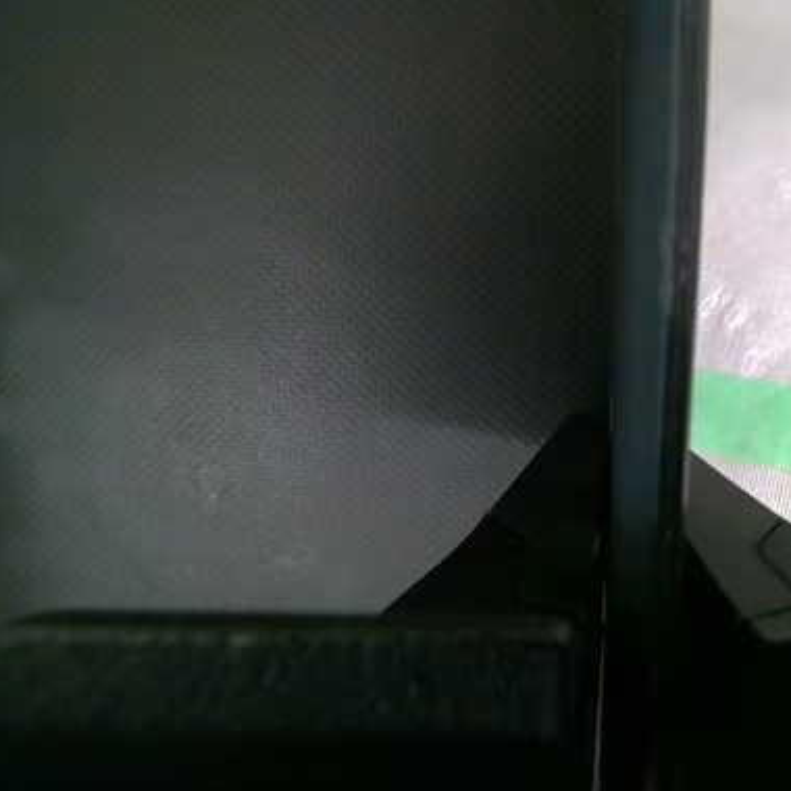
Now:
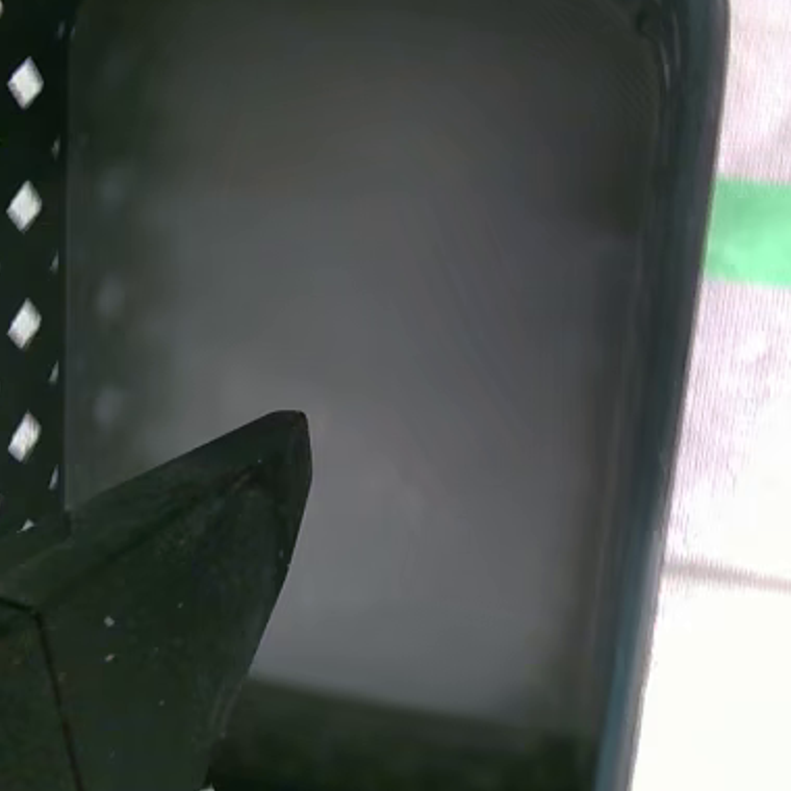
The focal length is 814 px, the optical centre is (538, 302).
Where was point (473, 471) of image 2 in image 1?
hidden
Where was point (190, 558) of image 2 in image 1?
on the gripper
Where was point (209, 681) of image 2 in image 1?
on the gripper
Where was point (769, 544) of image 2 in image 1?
hidden
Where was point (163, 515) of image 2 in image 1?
on the gripper
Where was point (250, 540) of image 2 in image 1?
on the gripper
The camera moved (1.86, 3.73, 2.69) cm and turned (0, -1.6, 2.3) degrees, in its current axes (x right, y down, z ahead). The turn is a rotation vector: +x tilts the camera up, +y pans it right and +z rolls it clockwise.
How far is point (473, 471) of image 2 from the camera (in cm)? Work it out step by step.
Same point in image 1: hidden, so can't triangulate
Estimated depth: about 15.8 cm
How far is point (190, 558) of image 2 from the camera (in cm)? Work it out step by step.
Same point in image 1: it moves with the camera, so can't triangulate
Estimated depth: about 7.7 cm
